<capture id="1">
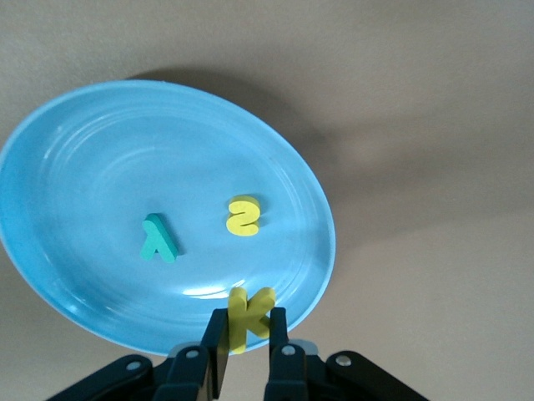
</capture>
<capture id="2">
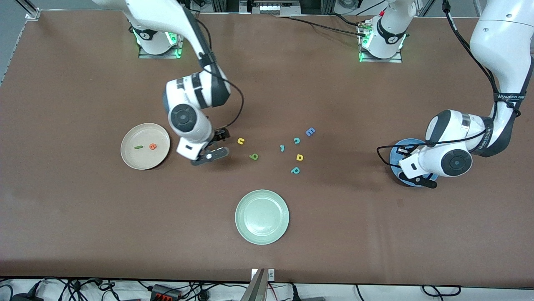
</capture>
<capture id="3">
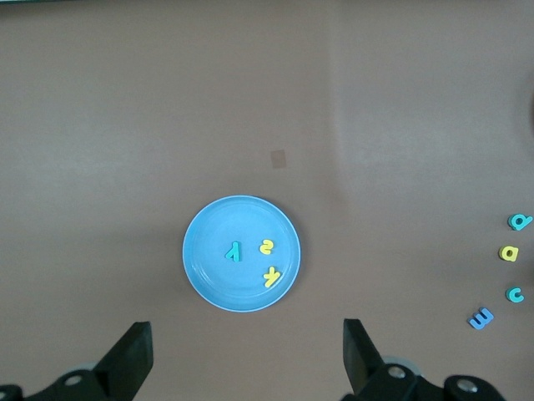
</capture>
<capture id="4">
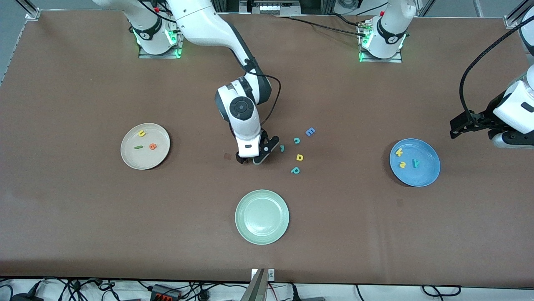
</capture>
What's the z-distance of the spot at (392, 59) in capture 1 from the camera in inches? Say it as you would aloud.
six inches
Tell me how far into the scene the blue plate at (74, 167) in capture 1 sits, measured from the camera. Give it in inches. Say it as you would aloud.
seven inches
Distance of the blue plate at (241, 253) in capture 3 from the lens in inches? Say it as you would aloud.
twenty-two inches
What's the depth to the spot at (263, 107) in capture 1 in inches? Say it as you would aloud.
seven inches
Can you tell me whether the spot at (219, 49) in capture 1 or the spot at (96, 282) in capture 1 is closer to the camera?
the spot at (219, 49) in capture 1
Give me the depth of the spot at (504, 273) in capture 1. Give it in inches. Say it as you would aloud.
nine inches
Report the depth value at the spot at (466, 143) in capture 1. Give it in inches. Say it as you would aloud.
seven inches
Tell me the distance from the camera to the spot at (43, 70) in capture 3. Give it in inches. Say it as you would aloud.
twenty-two inches
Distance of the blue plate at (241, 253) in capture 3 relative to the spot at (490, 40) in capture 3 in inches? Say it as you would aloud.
twenty-one inches
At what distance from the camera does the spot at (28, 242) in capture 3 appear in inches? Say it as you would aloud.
twenty-three inches
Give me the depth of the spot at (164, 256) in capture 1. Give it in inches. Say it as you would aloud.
eight inches
